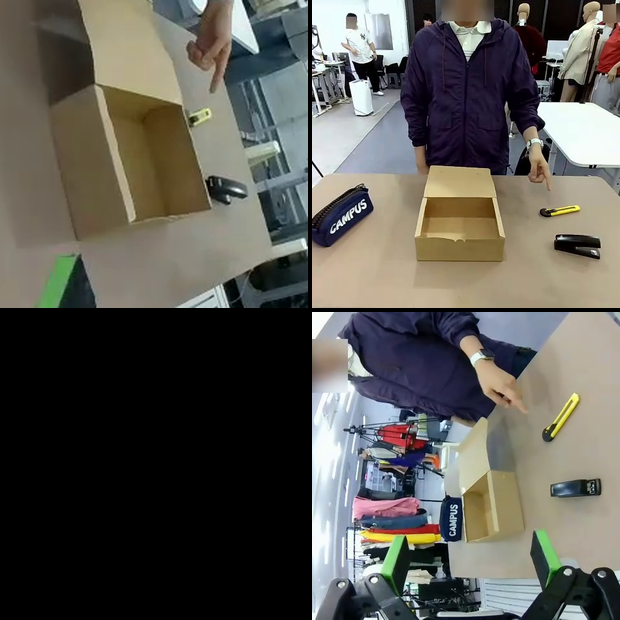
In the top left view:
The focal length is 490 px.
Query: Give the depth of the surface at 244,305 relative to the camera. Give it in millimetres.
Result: 2759 millimetres
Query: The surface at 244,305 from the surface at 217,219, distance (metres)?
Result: 1.980 metres
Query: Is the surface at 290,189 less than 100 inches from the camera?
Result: Nope
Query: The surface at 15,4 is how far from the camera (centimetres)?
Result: 64.5 centimetres
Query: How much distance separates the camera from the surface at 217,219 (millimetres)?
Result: 981 millimetres
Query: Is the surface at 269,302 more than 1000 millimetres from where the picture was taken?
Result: Yep
